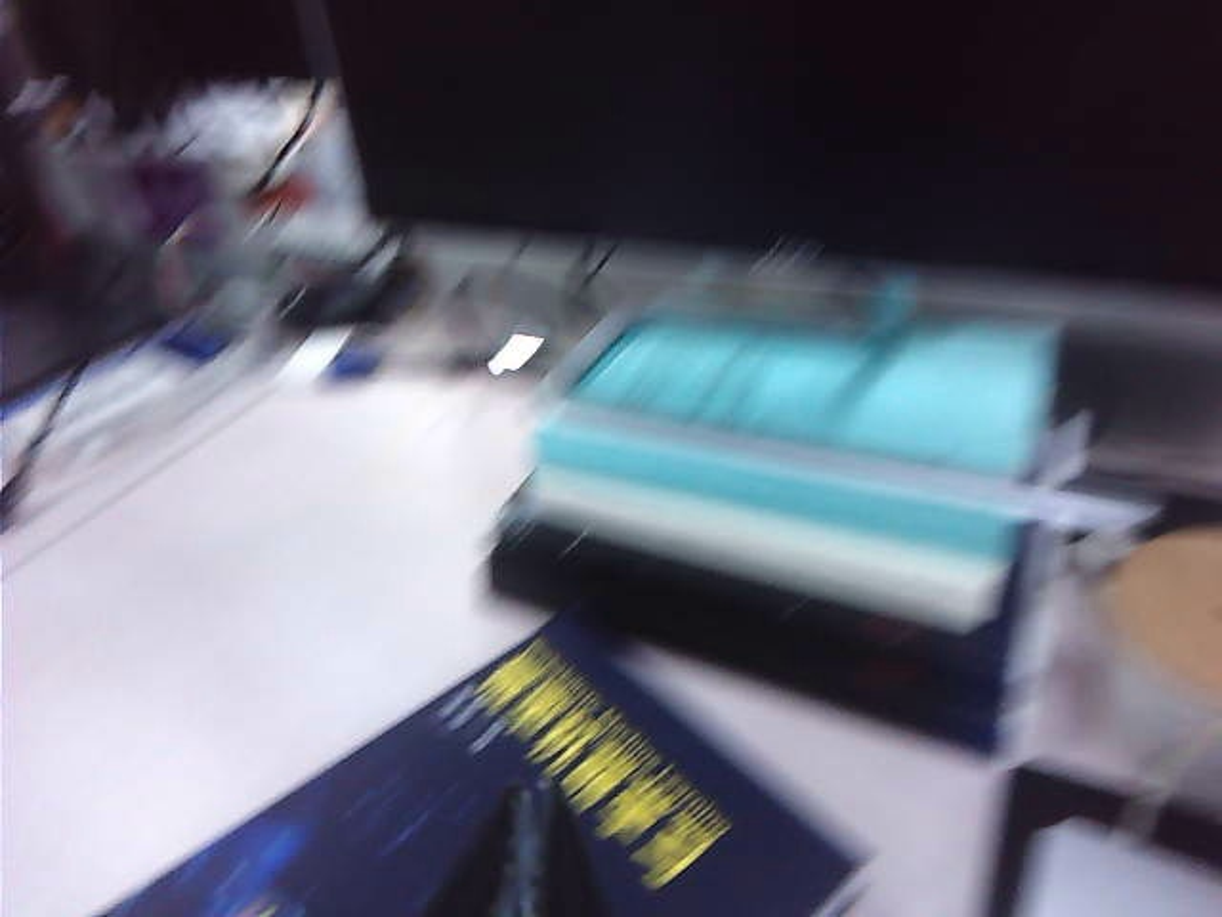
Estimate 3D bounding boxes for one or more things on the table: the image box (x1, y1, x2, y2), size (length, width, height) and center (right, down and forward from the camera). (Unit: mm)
dark blue book: [489, 504, 1048, 753], [289, 97, 46], [70, 84, 451] mm

